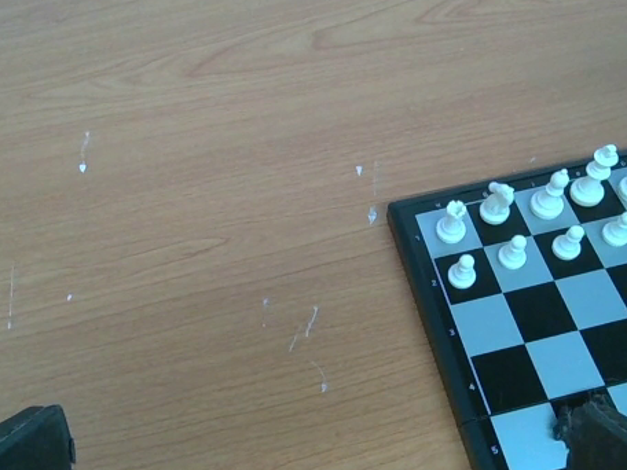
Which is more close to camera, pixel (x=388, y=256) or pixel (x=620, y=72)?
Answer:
pixel (x=388, y=256)
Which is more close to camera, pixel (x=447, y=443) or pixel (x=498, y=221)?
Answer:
pixel (x=447, y=443)
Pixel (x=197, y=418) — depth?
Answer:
12 in
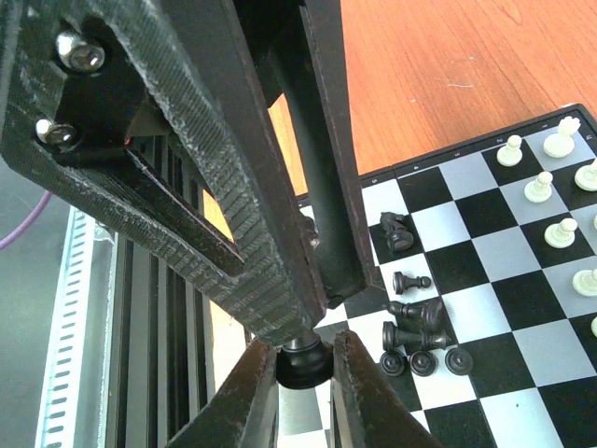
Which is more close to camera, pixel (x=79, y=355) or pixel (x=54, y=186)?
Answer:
pixel (x=54, y=186)
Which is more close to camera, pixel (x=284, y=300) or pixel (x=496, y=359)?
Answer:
pixel (x=284, y=300)
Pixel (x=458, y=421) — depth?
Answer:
8 in
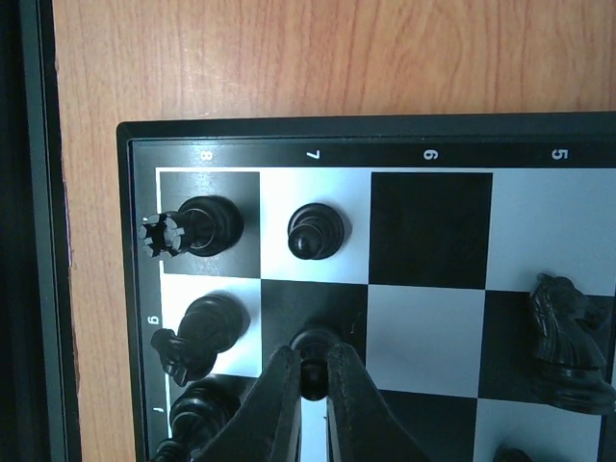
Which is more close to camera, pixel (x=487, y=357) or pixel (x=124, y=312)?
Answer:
pixel (x=487, y=357)
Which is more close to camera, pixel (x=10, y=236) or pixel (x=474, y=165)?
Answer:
pixel (x=474, y=165)
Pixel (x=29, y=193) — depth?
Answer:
6 in
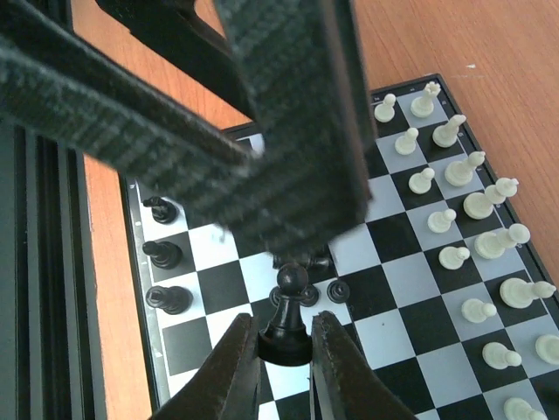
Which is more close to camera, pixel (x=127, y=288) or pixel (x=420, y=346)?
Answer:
pixel (x=420, y=346)
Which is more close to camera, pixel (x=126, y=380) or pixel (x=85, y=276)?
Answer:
pixel (x=126, y=380)
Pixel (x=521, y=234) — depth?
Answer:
8 in
